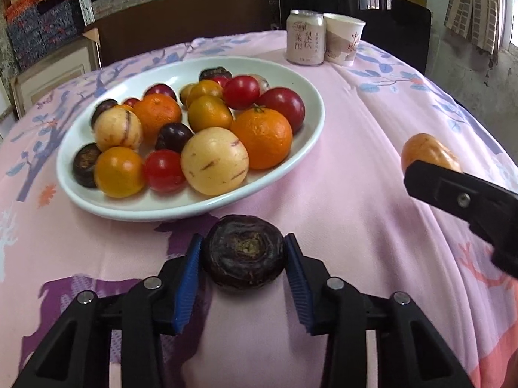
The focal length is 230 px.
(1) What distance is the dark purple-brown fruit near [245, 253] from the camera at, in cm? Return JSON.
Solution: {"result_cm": 10.7}
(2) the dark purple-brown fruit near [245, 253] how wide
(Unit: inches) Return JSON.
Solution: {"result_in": 1.6}
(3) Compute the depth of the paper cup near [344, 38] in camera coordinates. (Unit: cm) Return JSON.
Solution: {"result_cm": 28.5}
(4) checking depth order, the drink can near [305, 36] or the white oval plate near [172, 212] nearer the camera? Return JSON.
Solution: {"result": "white oval plate"}
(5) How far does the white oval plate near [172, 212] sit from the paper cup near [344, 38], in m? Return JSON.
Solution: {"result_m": 0.357}
